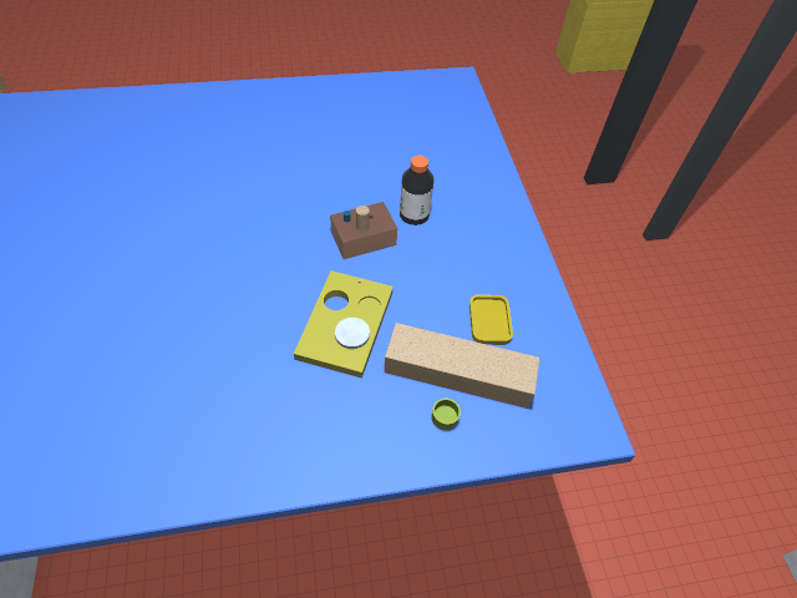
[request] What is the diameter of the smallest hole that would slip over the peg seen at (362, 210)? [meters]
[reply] 0.023 metres.
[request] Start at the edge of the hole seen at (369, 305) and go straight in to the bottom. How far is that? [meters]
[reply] 0.005 metres.
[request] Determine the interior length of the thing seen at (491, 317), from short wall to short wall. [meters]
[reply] 0.082 metres.
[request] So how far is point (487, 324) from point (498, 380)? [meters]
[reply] 0.135 metres.
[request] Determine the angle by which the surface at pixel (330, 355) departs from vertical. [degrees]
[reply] 89 degrees.
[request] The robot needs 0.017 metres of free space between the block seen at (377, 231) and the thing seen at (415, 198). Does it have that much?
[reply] Yes.
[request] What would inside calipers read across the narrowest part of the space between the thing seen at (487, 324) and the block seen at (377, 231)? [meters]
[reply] 0.175 metres.
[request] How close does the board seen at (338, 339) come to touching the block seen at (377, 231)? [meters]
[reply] 0.043 metres.
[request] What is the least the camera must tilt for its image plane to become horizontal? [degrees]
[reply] 36 degrees.
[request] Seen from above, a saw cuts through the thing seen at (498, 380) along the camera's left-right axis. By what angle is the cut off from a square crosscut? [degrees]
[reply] 80 degrees.
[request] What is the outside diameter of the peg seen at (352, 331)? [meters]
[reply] 0.054 metres.
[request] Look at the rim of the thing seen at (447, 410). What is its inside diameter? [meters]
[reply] 0.036 metres.
